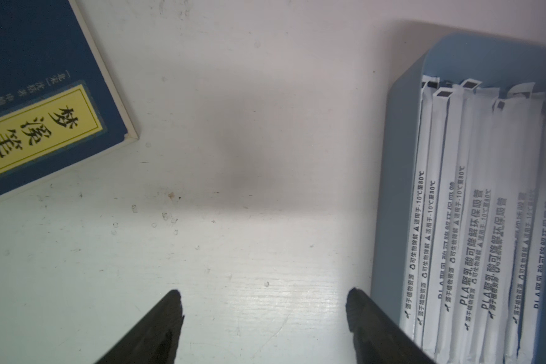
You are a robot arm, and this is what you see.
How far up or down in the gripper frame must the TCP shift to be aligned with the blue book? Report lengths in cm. up: 6 cm
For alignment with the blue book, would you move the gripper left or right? left
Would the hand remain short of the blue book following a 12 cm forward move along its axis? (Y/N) N
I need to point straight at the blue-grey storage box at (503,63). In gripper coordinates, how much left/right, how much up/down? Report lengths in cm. right: 17 cm, then up: 9 cm
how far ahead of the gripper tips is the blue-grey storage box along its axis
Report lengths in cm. ~11 cm
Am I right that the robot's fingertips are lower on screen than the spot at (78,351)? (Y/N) N
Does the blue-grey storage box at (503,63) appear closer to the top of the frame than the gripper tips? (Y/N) Y
